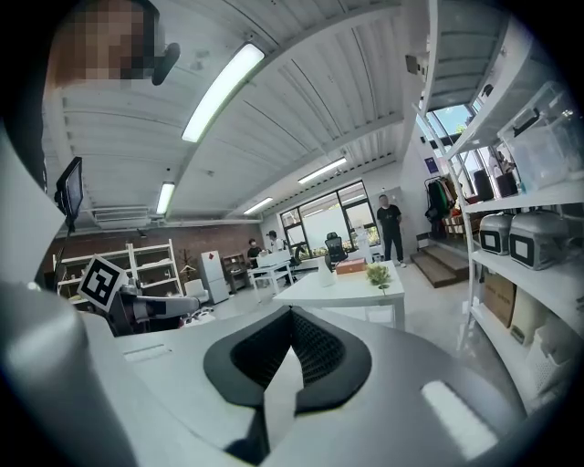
> Can you tell if the surface at (217, 195) is more than 1 metre away from the camera? Answer in JSON.
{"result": true}
> Measure how far the surface at (192, 164) and the vase at (325, 272) are from each other. Give it in m. Answer in JSON.
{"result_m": 2.30}
> Which is the far one, the vase at (325, 272) or the surface at (192, 164)? Answer in JSON.
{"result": "surface at (192, 164)"}
> What depth does the camera see the surface at (337, 254) at? Give it in m. Answer in JSON.
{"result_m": 3.93}
> So how far away from us is the surface at (387, 237) in this picture? Give it in m. Answer in JSON.
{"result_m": 2.72}
> Between the surface at (217, 195) and the surface at (337, 254), what's the distance? Give it in m. Answer in JSON.
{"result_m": 3.73}
> I need to know: is the surface at (277, 173) over 6.6 metres from the camera? Answer in JSON.
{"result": false}
> From the camera, how far is the surface at (234, 301)? Give it in m. Answer in JSON.
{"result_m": 3.42}
